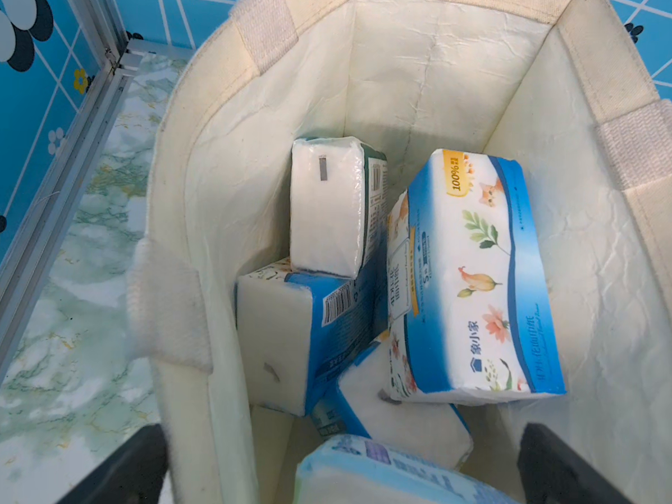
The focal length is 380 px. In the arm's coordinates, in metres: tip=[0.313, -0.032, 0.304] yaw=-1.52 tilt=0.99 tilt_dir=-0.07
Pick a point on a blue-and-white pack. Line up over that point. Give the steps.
Blue-and-white pack: at (472, 351)
Going straight down, the gripper lands at: (311, 449)
Error right in the picture ≈ 0.081 m
Error up in the picture ≈ 0.040 m
Picture right, in the arm's axes = (cos(yaw), sin(yaw)) = (cos(-1.52), sin(-1.52)) = (0.051, -0.999)
Picture up, in the arm's axes = (-sin(yaw), cos(yaw)) = (0.999, 0.051)
Move = error right × picture right + error up × picture up = 0.081 × (0.051, -0.999) + 0.040 × (0.999, 0.051) = (0.044, -0.079) m
New position = tip + move = (0.313, -0.032) + (0.044, -0.079) = (0.357, -0.111) m
Distance to move = √(0.044² + (-0.079)²) = 0.090 m
Lined up before the move (within 0.02 m)? 0.090 ≥ 0.02, so no
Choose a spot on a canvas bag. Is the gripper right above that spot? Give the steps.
Canvas bag: at (416, 45)
Going straight down, the gripper lands at: (311, 449)
Error right in the picture ≈ 0.069 m
Error up in the picture ≈ 0.239 m
Picture right, in the arm's axes = (cos(yaw), sin(yaw)) = (cos(-1.52), sin(-1.52)) = (0.051, -0.999)
Picture up, in the arm's axes = (-sin(yaw), cos(yaw)) = (0.999, 0.051)
Move = error right × picture right + error up × picture up = 0.069 × (0.051, -0.999) + 0.239 × (0.999, 0.051) = (0.242, -0.057) m
New position = tip + move = (0.313, -0.032) + (0.242, -0.057) = (0.555, -0.089) m
Distance to move = √(0.242² + (-0.057)²) = 0.249 m
Lined up (within 0.02 m)? 0.249 ≥ 0.02, so no
